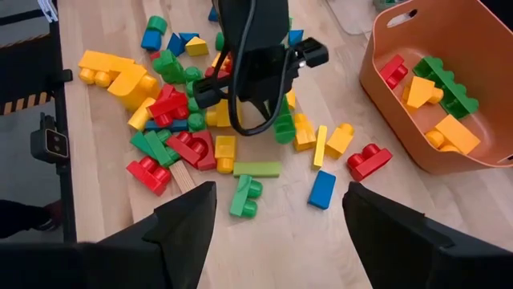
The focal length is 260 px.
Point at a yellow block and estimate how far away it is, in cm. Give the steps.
Location: (341, 139)
Endpoints: (329, 156), (350, 124)
Span in the image = √((350 − 329)² + (156 − 124)²) = 38 px
True span ≈ 6.4 cm
Depth = focal length × true span ÷ span in the image = 260 × 6.4 ÷ 38 = 43.8 cm
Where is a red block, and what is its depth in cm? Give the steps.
Location: (365, 161)
Endpoints: (350, 172), (384, 148)
Span in the image = √((384 − 350)² + (172 − 148)²) = 42 px
True span ≈ 6.7 cm
Depth = focal length × true span ÷ span in the image = 260 × 6.7 ÷ 42 = 41.5 cm
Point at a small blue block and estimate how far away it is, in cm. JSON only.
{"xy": [152, 38], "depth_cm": 51.4}
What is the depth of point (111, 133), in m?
0.47
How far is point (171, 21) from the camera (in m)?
0.56
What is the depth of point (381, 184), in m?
0.43
